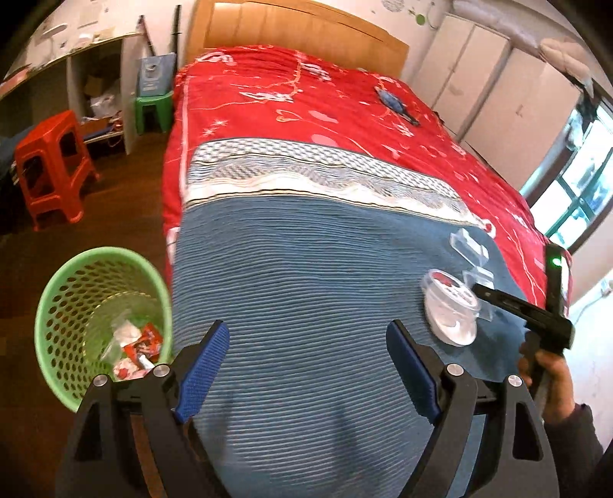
The distance between the camera and the spot at (x=166, y=93) comes out to 1024mm.
The distance from the camera to the spot at (x=164, y=110) is 1084mm.
distance from the spot at (x=215, y=354) to the spot at (x=233, y=264) is roughly 152mm
